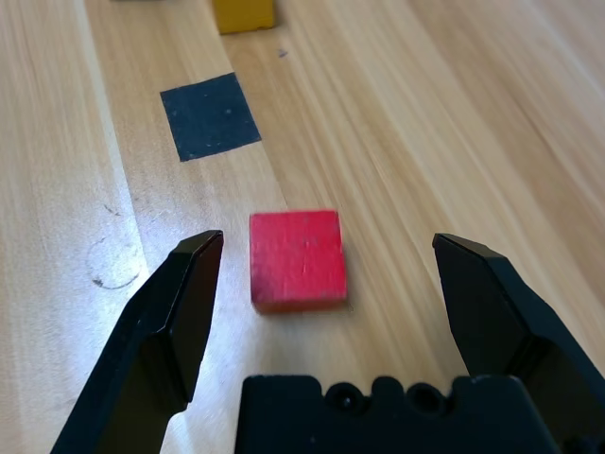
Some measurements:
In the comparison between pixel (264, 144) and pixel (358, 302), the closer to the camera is pixel (358, 302).
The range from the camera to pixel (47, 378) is 16 cm.
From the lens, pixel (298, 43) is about 25 cm away.
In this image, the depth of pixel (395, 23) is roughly 25 cm.
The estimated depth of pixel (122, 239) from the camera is 19 cm.
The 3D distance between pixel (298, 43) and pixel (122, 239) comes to 17 cm.
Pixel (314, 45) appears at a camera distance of 25 cm.
